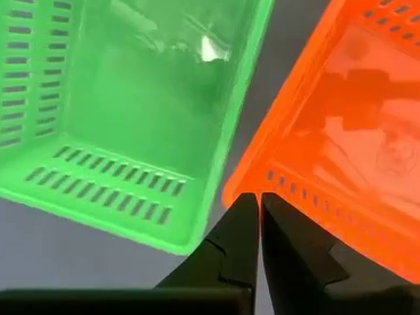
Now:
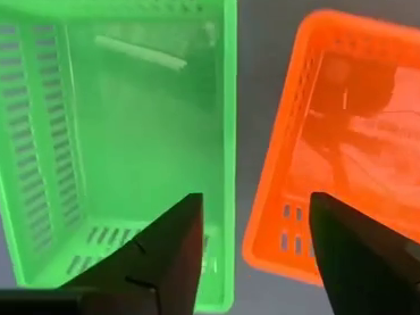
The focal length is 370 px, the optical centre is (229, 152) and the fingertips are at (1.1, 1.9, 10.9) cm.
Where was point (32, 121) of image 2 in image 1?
[32, 36]
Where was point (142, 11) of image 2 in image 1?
out of view
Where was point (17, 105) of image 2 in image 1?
[23, 13]
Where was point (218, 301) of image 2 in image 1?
[181, 243]
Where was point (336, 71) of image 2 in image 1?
[357, 49]
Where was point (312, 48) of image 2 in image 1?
[347, 8]
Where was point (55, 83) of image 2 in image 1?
[65, 7]
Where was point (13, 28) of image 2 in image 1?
out of view
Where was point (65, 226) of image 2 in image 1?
[35, 135]
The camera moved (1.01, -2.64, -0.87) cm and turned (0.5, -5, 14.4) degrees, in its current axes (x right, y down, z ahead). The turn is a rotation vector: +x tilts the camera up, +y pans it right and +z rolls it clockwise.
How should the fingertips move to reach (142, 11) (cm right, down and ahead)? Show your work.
Match in image 1: out of view, so can't triangulate
Depth ≈ 17.4 cm
Right of the camera = (x - centre x) * depth / focal length = (142 - 229) * 17.4 / 370 = -4.1 cm
Down from the camera = (y - centre y) * depth / focal length = (11 - 152) * 17.4 / 370 = -6.6 cm
Offset = (right, down, depth) - fingertips = (-4.1, -6.6, 17.4) - (1.1, 1.9, 10.9) = (-5.2, -8.5, 6.5) cm
Between the fingers? no
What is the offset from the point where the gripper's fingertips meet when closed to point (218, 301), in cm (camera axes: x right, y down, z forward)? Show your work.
Match in image 1: (181, 243)
Lens distortion: small
Without the rotation = (181, 243) rotated by (-0.5, 5, -14.4) degrees = (238, 251)
Shift in y = 251 - 301 = -50 px
Pixels from centre = 251 - 152 = 99 px
Depth = (focal length * move down - pixels from centre * move ahead) / shift = (370 * (-2.64) - 99 * (-0.87)) / (-50) = (-976.8 - (-86.13)) / (-50) = -890.67 / (-50) = 17.8 cm
Right of the camera = (x - centre x) * depth / focal length = (218 - 229) * 17.8 / 370 = -0.5 cm
Down from the camera = (y - centre y) * depth / focal length = (301 - 152) * 17.8 / 370 = 7.2 cm
Offset = (right, down, depth) - fingertips = (-0.5, 7.2, 17.8) - (1.1, 1.9, 10.9) = (-1.6, 5.3, 6.9) cm
Between the fingers? no
